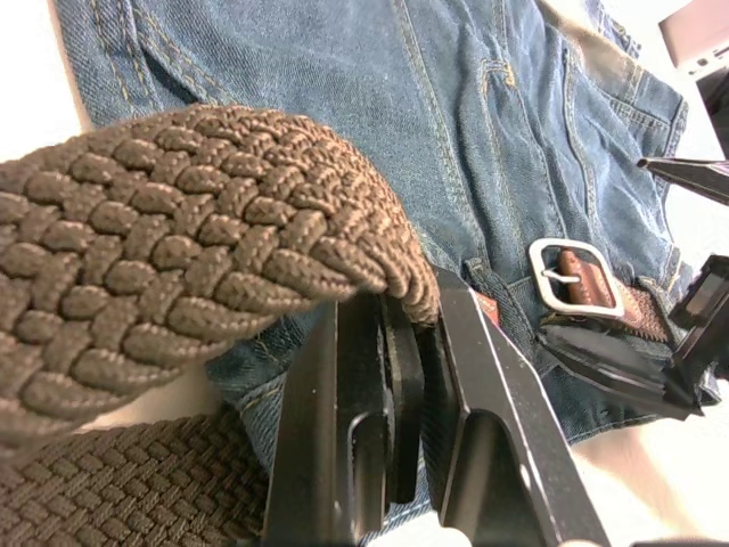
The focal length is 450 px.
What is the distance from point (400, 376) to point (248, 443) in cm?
7.5

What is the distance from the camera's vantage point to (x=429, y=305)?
69mm

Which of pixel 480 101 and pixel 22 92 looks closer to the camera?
pixel 22 92

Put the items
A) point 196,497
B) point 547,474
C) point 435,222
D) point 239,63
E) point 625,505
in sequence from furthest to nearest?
point 625,505, point 435,222, point 239,63, point 196,497, point 547,474

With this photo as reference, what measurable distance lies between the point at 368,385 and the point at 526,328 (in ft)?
0.534

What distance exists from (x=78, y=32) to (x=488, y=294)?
0.175 m

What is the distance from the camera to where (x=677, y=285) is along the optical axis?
285mm

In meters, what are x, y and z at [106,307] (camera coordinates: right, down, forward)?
(-0.029, 0.004, 0.052)

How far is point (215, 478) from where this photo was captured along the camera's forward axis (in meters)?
0.115

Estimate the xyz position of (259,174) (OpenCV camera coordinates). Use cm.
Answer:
(-1.4, -1.2, 6.0)

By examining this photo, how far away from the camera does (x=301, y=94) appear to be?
0.182 m

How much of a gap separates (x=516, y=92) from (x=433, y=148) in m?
0.096

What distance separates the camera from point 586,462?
0.232m

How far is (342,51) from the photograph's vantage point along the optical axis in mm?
205

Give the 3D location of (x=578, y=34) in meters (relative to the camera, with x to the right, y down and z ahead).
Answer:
(0.181, -0.196, 0.375)

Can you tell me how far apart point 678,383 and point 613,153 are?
24.9cm

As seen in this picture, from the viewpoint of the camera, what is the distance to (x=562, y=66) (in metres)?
0.346

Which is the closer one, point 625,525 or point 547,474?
point 547,474

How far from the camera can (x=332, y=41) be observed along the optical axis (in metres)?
0.203

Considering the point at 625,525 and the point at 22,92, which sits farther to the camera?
the point at 625,525

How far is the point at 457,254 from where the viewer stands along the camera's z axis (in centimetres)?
19.9

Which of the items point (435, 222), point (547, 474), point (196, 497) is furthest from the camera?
point (435, 222)

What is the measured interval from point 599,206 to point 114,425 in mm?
318
